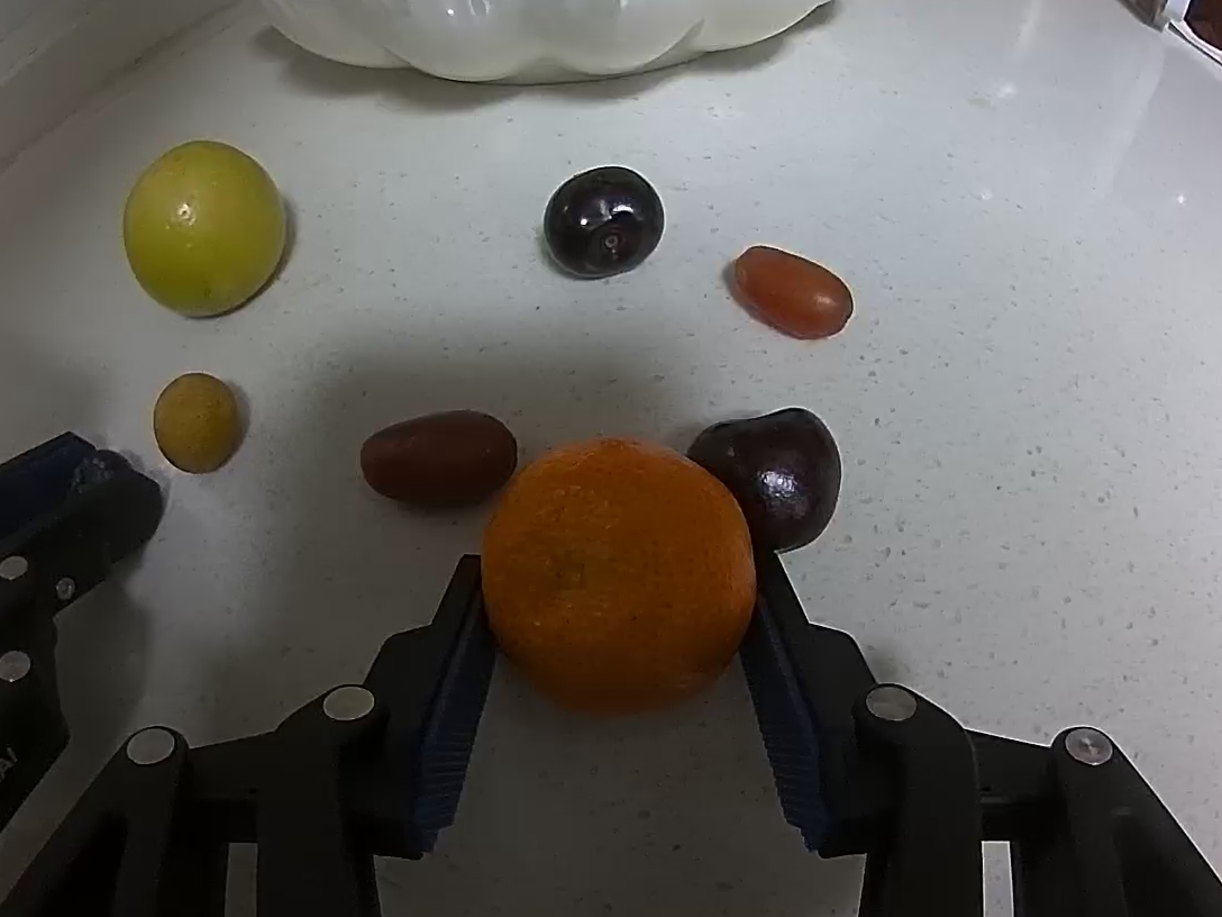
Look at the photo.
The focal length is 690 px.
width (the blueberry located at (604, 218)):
2.9cm
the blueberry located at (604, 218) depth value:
15.7cm
